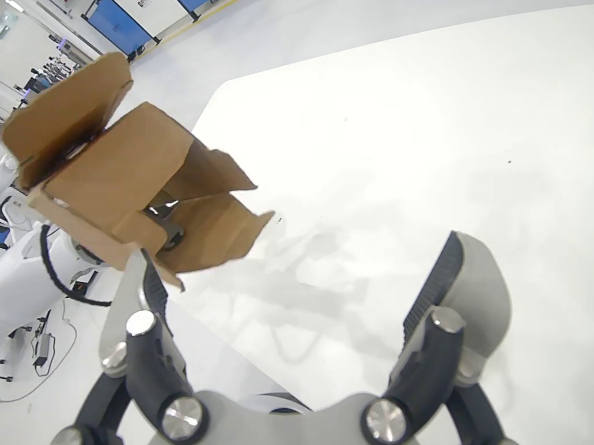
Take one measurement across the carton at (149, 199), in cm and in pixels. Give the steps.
True size ≈ 12.3 cm
Edges: (39, 95), (218, 264)
Size in pixels = sqrt((218 - 39)^2 + (264 - 95)^2) = 246 px
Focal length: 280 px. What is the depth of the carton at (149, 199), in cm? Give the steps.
Depth = focal length * true size / size in pixels = 280 * 12.3 / 246 = 14.0 cm
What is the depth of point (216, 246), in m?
0.182
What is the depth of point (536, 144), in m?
0.293
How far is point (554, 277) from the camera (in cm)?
24.0
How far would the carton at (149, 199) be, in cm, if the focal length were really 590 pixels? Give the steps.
Depth = focal length * true size / size in pixels = 590 * 12.3 / 246 = 29.5 cm
